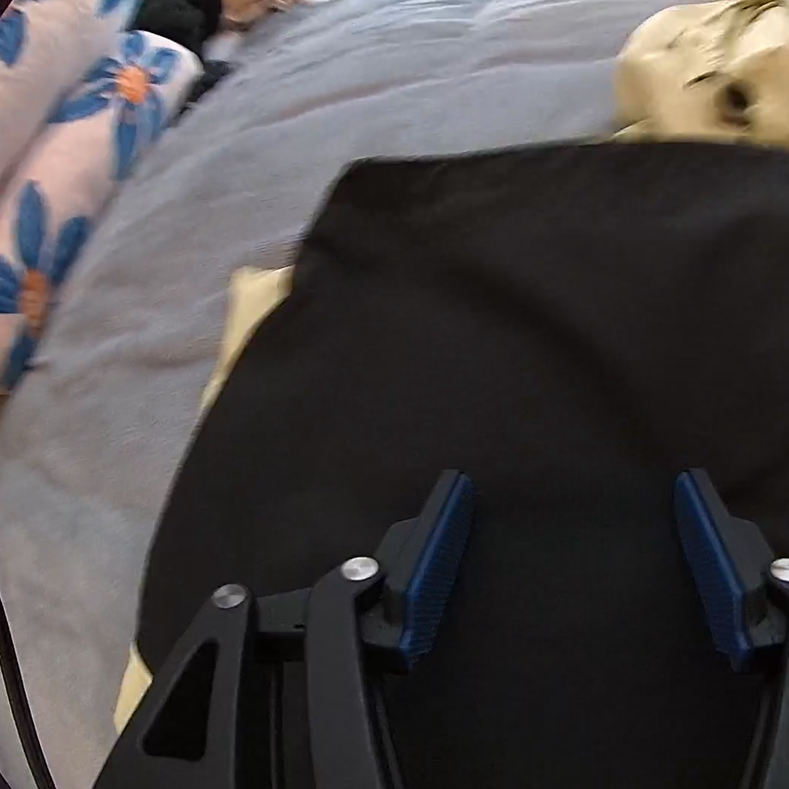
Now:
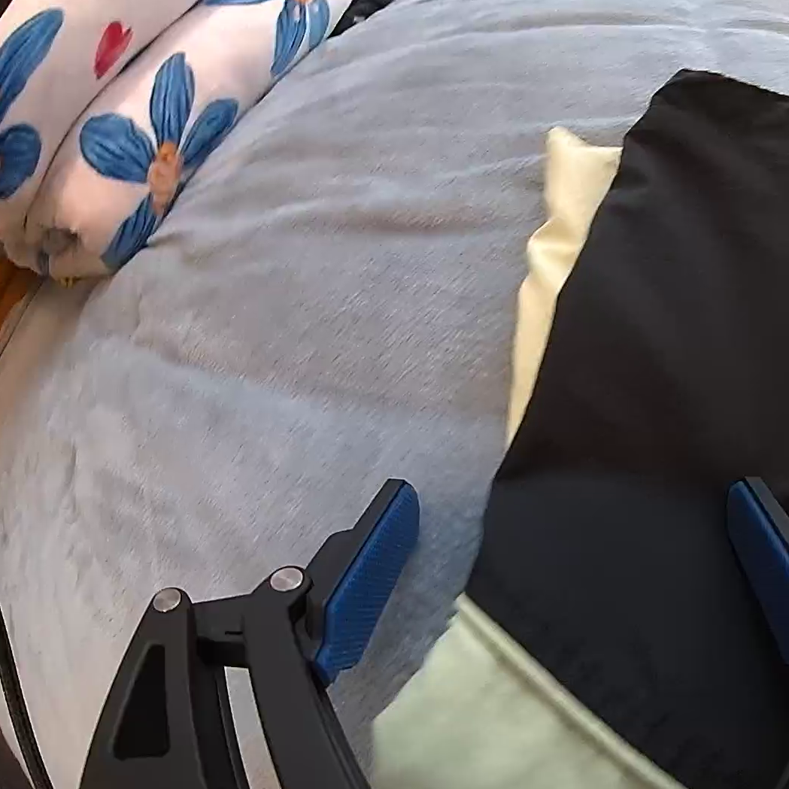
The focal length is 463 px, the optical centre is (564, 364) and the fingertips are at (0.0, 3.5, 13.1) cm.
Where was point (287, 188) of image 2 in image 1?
[110, 319]
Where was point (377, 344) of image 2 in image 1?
[145, 469]
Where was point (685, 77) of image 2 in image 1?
[348, 170]
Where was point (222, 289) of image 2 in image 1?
[72, 421]
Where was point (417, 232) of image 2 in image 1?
[173, 368]
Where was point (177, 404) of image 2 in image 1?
[54, 520]
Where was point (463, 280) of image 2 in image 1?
[189, 412]
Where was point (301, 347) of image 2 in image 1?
[112, 473]
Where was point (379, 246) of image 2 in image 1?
[149, 382]
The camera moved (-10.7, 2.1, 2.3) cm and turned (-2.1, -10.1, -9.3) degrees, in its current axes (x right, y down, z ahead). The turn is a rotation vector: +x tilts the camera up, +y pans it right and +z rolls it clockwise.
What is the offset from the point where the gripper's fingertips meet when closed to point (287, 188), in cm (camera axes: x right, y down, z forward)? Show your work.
In image 1: (110, 319)
Lens distortion: too large to triangulate
Estimated depth ≈ 24.2 cm
Right of the camera ≈ -17.7 cm
Down from the camera ≈ -11.3 cm
From the fingertips = (right, down, depth) - fingertips = (-17.7, -11.3, 24.2) - (0.0, 3.5, 13.1) = (-17.7, -14.8, 11.1) cm
Would closing now pinch that exact spot? no
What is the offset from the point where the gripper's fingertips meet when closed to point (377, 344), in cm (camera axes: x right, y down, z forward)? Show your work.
In image 1: (145, 469)
Lens distortion: too large to triangulate
Estimated depth ≈ 15.7 cm
Right of the camera ≈ -6.7 cm
Down from the camera ≈ -0.7 cm
From the fingertips = (right, down, depth) - fingertips = (-6.7, -0.7, 15.7) - (0.0, 3.5, 13.1) = (-6.7, -4.2, 2.6) cm
Would closing now pinch that exact spot? no
